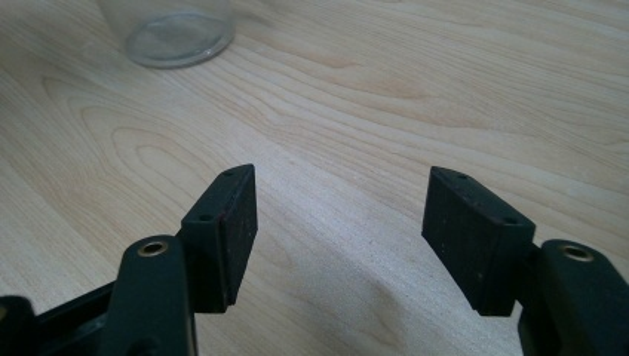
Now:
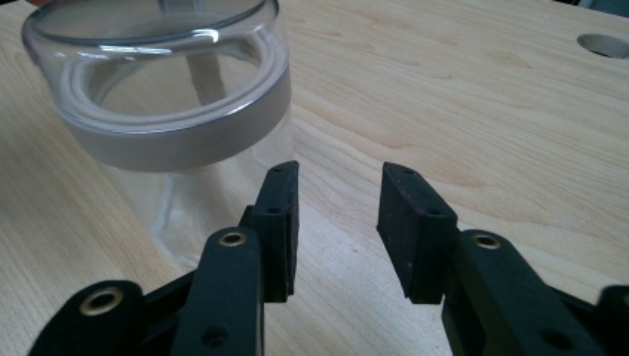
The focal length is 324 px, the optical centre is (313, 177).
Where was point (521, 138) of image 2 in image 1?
[468, 53]
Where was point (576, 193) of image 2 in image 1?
[518, 99]
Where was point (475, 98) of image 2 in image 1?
[424, 19]
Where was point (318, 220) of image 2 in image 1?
[255, 137]
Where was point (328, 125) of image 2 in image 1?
[270, 50]
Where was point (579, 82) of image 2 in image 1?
[530, 0]
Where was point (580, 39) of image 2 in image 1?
out of view
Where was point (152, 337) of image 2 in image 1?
on the gripper
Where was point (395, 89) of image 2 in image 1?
[342, 14]
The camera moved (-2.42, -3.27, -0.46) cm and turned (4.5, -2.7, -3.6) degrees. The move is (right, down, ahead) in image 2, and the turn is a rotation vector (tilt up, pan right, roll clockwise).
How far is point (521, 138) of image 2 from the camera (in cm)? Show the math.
Match in image 1: (468, 53)
Lens distortion: small
With the camera's turn undone = (468, 53) rotated by (-4.5, 2.7, 3.6) degrees = (490, 89)
Shift in y = 89 - 138 = -49 px
Pixels from centre = 89 - 177 = -88 px
Depth = (focal length × move down - pixels from centre × move ahead) / shift = (324 × (-3.27) - (-88) × (-0.46)) / (-49) = (-1059.48 - 40.48) / (-49) = -1099.96 / (-49) = 22.4 cm
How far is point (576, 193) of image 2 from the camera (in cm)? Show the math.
Match in image 1: (518, 99)
Lens distortion: small
With the camera's turn undone = (518, 99) rotated by (-4.5, 2.7, 3.6) degrees = (541, 137)
Shift in y = 137 - 193 = -56 px
Pixels from centre = 137 - 177 = -40 px
Depth = (focal length × move down - pixels from centre × move ahead) / shift = (324 × (-3.27) - (-40) × (-0.46)) / (-56) = (-1059.48 - 18.4) / (-56) = -1077.88 / (-56) = 19.2 cm
